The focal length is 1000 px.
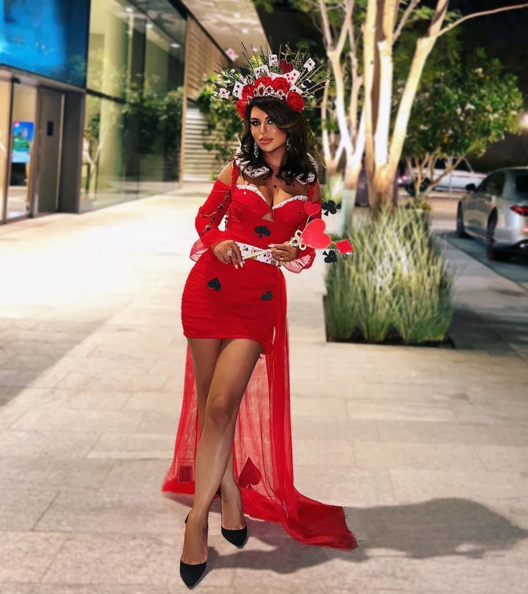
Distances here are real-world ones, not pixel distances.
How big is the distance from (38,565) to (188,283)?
4.10 feet

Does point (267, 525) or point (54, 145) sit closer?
point (267, 525)

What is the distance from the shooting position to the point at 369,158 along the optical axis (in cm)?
1366

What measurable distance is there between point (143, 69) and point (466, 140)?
36.5ft

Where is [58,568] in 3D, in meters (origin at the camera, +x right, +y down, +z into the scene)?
(-0.79, 1.04, 3.85)

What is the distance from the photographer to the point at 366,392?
7.07m

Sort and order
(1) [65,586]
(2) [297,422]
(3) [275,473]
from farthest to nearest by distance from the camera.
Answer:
1. (2) [297,422]
2. (3) [275,473]
3. (1) [65,586]

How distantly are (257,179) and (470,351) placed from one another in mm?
5250

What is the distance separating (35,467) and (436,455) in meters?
2.18

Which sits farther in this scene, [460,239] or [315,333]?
[460,239]

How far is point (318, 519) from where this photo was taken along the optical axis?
440cm

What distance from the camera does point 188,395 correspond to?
448 cm

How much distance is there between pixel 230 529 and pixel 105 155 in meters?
21.8

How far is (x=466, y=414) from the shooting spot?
657 centimetres

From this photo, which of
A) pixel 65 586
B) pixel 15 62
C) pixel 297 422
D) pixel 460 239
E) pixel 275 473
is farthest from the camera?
pixel 460 239

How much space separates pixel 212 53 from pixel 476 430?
44.2 m

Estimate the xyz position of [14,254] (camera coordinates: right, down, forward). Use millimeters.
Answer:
(-3539, -604, 14188)

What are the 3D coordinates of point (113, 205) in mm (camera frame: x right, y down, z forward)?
(-4008, -2448, 26656)

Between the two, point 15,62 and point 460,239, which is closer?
point 15,62

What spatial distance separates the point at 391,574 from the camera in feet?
12.9

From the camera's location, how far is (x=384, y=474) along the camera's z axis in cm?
521

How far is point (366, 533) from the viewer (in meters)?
4.37

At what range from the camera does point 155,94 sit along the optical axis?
1246 inches
